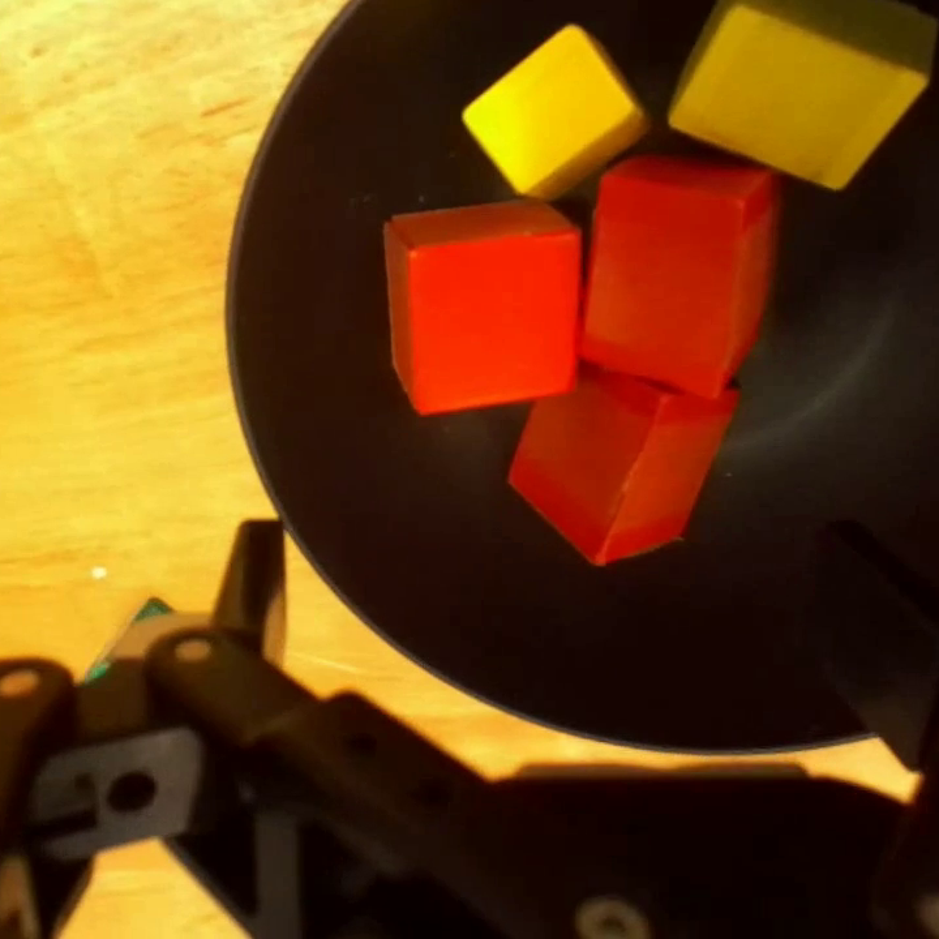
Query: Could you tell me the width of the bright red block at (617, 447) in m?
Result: 0.041 m or so.
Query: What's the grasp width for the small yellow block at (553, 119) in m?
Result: I'd estimate 0.027 m.
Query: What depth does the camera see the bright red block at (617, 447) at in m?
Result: 0.201 m, roughly.
